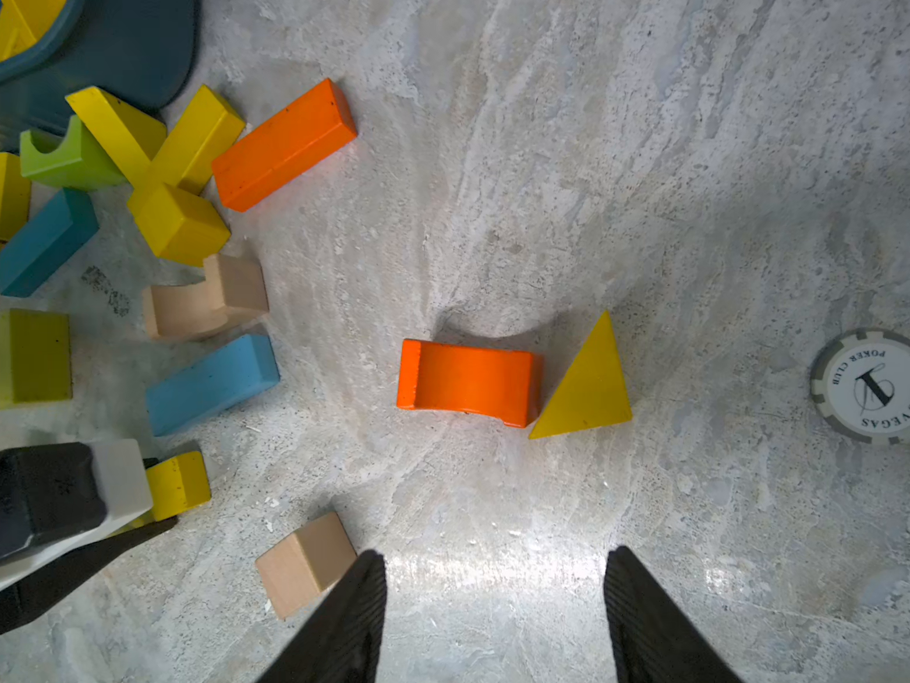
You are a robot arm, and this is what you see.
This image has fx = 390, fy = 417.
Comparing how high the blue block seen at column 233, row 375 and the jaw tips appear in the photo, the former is higher.
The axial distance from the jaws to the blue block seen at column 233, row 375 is 13 centimeters.
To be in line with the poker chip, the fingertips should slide 15 centimeters to the right.
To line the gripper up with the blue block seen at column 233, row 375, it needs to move 14 centimeters to the left.
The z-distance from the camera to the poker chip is 15 centimeters.
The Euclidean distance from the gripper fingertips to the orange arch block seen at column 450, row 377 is 9 centimeters.
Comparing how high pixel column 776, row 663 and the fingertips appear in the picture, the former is lower.
